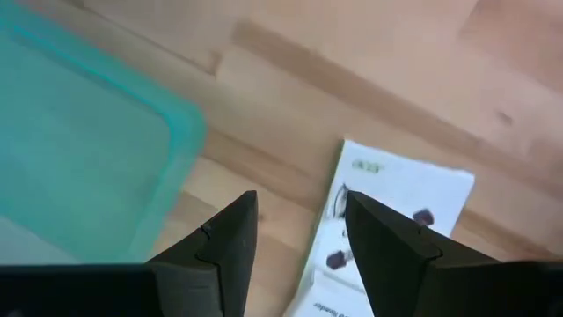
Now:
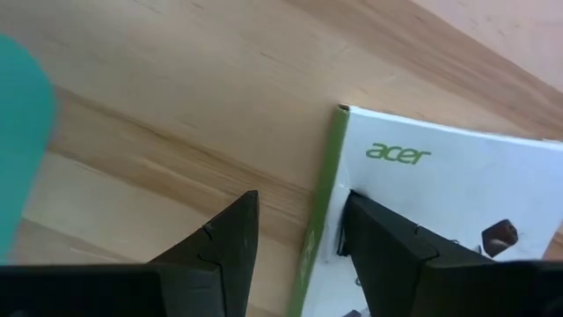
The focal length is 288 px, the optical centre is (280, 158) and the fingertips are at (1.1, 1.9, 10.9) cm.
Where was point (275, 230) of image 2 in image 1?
[302, 200]
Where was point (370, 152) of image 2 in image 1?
[353, 164]
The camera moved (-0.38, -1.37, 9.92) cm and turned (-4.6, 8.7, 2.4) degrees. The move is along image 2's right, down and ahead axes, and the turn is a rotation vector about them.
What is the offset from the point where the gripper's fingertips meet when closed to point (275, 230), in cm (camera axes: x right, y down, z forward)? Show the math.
In image 1: (302, 200)
Lens distortion: small
With the camera's turn undone = (302, 200) rotated by (4.6, -8.7, -2.4) degrees = (259, 177)
Disparity in y = 177 - 230 = -53 px
Pixels from centre = 177 - 158 = 19 px
Depth = (focal length * move down - pixels from centre * move ahead) / disparity = (288 * (-1.37) - 19 * 9.92) / (-53) = (-394.56 - 188.48) / (-53) = -583.04 / (-53) = 11.0 cm
Right of the camera = (x - centre x) * depth / focal length = (275 - 280) * 11.0 / 288 = -0.2 cm
Down from the camera = (y - centre y) * depth / focal length = (230 - 158) * 11.0 / 288 = 2.8 cm
From the fingertips = (right, down, depth) - fingertips = (-0.2, 2.8, 11.0) - (1.1, 1.9, 10.9) = (-1.3, 0.9, 0.1) cm
Between the fingers? yes
